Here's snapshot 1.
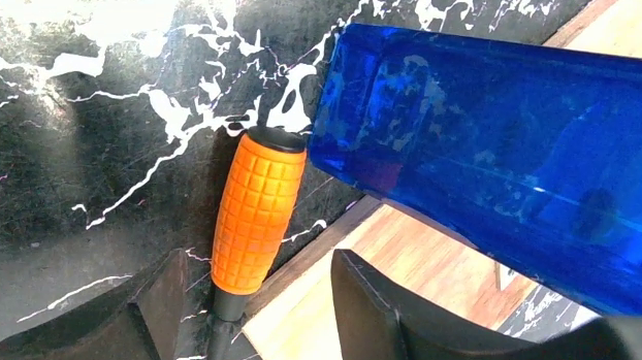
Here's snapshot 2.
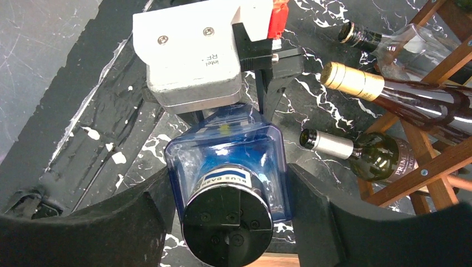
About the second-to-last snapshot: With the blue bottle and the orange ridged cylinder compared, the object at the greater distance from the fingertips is the blue bottle.
